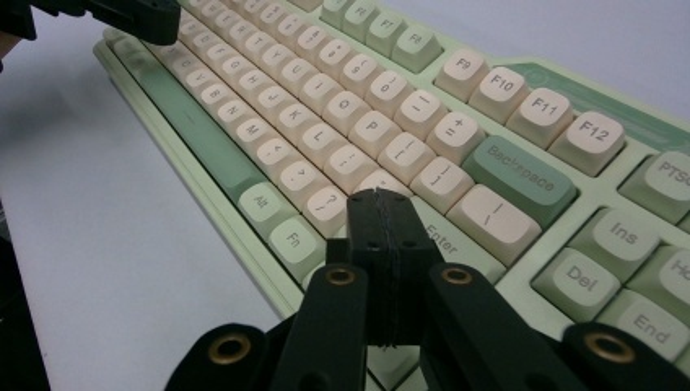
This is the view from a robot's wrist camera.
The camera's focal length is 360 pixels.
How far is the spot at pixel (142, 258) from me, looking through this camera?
7 inches.

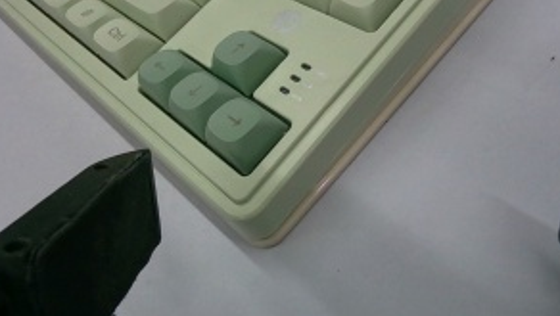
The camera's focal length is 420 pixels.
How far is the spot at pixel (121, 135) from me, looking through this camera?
6 inches.

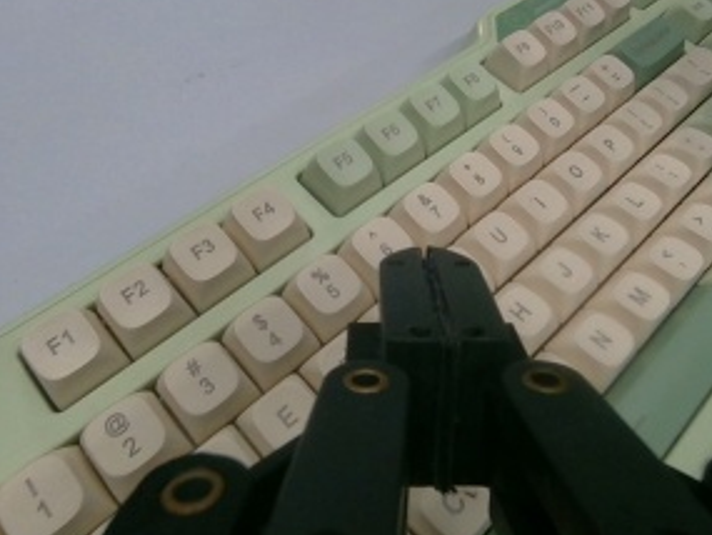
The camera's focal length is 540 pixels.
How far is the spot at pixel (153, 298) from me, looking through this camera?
5 inches.

